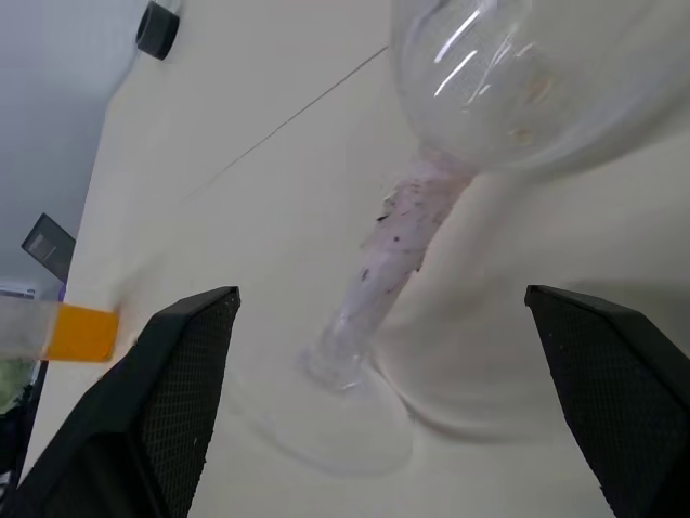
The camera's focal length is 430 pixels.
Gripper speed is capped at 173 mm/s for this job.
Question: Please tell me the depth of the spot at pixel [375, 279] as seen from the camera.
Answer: Around 13.8 cm

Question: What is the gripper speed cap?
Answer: 173 mm/s

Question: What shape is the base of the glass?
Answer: Round and flat, like a disc

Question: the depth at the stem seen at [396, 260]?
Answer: Around 13.3 cm

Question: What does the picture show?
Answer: A clear glass with a pinkish, wrapped-looking stem lies on a pale surface between two black gripper fingers, with a few other items off to the left.

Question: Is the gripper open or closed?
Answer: The gripper is open.

